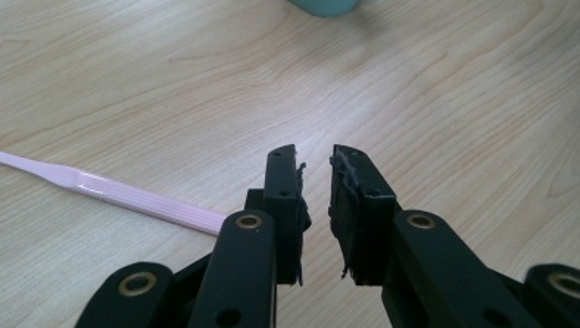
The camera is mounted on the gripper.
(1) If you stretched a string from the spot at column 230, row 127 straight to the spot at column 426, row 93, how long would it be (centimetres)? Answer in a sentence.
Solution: The real-world distance between the spot at column 230, row 127 and the spot at column 426, row 93 is approximately 14.7 centimetres.
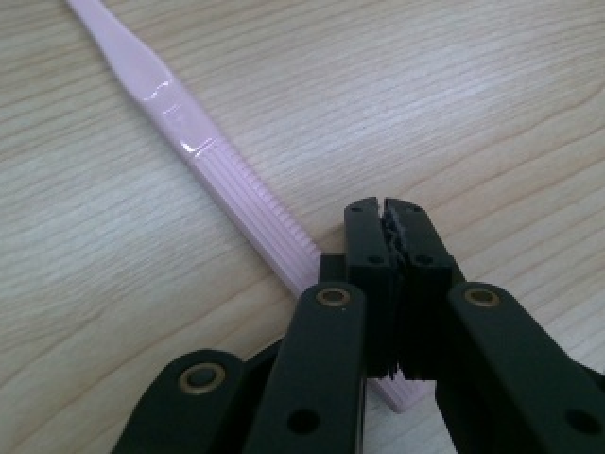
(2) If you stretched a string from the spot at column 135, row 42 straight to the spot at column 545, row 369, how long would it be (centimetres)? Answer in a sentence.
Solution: The real-world distance between the spot at column 135, row 42 and the spot at column 545, row 369 is approximately 11.7 centimetres.
